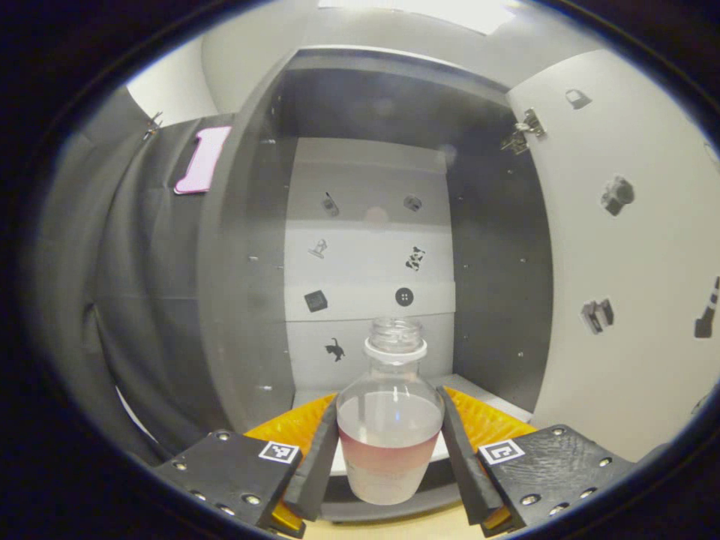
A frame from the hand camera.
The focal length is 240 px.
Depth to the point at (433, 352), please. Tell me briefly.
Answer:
Close to 504 mm.
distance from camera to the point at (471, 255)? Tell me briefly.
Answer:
Depth: 457 mm.
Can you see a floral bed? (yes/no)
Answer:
No
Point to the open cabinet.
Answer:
(369, 225)
